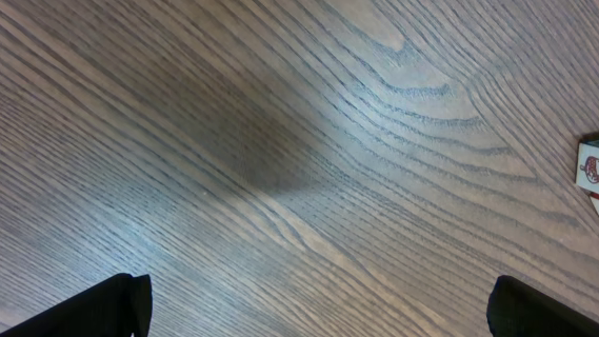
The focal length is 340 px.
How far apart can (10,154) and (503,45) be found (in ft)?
0.972

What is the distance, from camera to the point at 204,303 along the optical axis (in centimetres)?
23.4

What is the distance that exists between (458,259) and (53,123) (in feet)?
0.902

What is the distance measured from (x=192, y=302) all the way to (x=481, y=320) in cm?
22.1

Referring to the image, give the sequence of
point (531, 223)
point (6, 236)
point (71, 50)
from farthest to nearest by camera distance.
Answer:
point (531, 223), point (6, 236), point (71, 50)

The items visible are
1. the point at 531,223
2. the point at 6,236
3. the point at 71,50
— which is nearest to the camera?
the point at 71,50

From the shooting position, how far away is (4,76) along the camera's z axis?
18.5cm

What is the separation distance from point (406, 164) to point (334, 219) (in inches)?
2.34

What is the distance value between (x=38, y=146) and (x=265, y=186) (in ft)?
0.431

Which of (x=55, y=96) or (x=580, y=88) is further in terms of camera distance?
(x=580, y=88)

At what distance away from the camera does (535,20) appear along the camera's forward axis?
0.202 metres

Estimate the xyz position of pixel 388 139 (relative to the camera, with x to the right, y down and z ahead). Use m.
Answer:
(0.056, -0.018, 0.215)

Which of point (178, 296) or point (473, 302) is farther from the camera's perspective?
point (473, 302)

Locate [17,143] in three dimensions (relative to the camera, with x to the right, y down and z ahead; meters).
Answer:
(-0.159, -0.014, 0.195)

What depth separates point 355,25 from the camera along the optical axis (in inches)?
7.67

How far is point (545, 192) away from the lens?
23.6 cm

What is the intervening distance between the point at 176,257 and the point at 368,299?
0.138 m

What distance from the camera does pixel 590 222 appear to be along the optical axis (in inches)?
9.70

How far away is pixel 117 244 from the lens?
0.216 meters

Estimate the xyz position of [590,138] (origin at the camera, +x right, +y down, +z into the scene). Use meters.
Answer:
(0.198, -0.020, 0.227)

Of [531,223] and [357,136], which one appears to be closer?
[357,136]

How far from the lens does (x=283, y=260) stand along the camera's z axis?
231 millimetres

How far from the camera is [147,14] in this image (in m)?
0.183
